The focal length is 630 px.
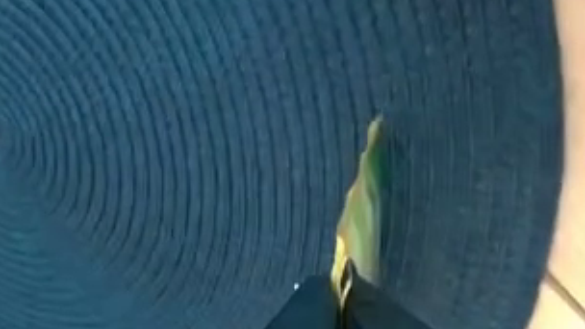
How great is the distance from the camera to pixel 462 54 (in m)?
0.144

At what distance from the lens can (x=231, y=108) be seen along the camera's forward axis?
17.6 centimetres

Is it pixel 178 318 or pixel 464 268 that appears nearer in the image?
pixel 464 268

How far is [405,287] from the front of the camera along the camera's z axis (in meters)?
0.173

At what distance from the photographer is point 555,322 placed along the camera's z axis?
160 millimetres

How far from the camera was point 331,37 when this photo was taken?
156 millimetres

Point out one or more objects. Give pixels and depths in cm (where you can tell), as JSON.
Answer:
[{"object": "mat", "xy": [60, 129], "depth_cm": 20.8}, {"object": "packet", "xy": [358, 206]}]

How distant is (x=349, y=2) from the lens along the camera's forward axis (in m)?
0.152

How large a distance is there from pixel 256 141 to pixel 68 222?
0.090 metres

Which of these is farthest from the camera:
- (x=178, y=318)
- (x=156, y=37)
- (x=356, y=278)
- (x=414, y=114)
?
(x=178, y=318)

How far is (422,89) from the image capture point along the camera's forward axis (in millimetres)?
151

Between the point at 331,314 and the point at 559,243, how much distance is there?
0.089 metres

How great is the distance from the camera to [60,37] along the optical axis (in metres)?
0.193

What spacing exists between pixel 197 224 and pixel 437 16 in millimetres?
98

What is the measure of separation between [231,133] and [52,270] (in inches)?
4.24

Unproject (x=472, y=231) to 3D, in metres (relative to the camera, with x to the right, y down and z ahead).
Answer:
(0.046, 0.017, 0.158)

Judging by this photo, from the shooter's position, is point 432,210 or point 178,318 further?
point 178,318

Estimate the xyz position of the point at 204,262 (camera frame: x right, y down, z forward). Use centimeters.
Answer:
(-2.9, 3.2, 20.2)
